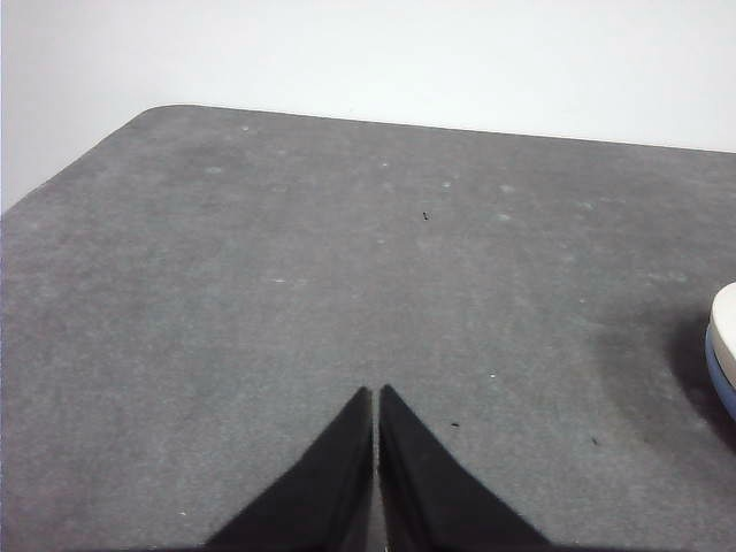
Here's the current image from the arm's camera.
> For this image, determine the depth of the spot at pixel (442, 154).
62.5 cm
> Please estimate how far the spot at pixel (266, 183) lies from the spot at pixel (221, 434).
30.3 cm
> If you stretched a string from the spot at pixel (650, 79) straight to the spot at pixel (362, 148), how long would it be?
38.5 cm
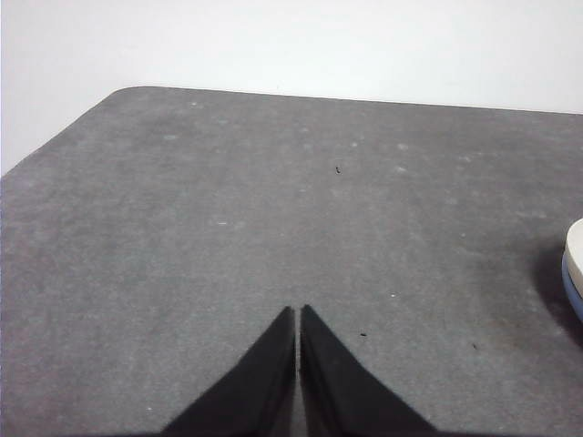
> For this image, determine the depth of the spot at pixel (414, 27).
64.3 cm
> Please estimate how far the spot at pixel (416, 115) lies from the spot at pixel (414, 27).
13.2 cm
> If you stretched a string from the spot at pixel (55, 39) straight to the spot at pixel (281, 208), how long would it be?
51.1 cm
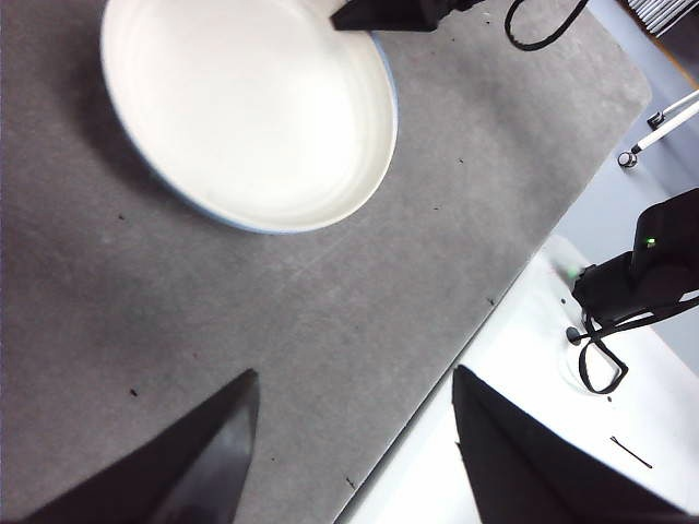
> For this image, determine the depth of the spot at pixel (61, 364).
29.7 cm
> Please estimate how far the spot at pixel (228, 155) lies from the spot at pixel (261, 112).
4.5 cm
> If you stretched a string from the spot at pixel (116, 496) straight to the spot at pixel (61, 364), how long would it be?
26.8 cm
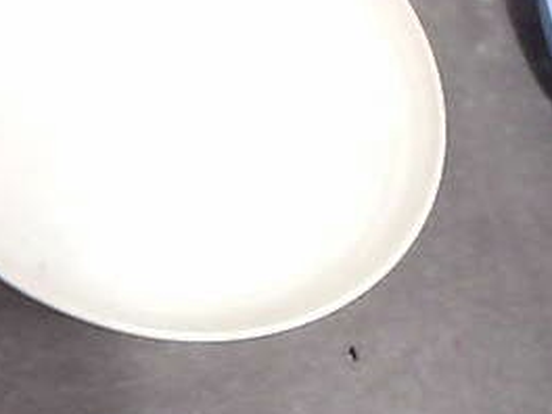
> For this image, determine the depth of the spot at pixel (32, 247).
30.1 cm
> Please estimate how far the spot at pixel (101, 295) lies from the spot at pixel (381, 42).
15.6 cm
> If you stretched a string from the spot at pixel (546, 283) straight to the spot at pixel (19, 84), how long would it be?
21.4 cm
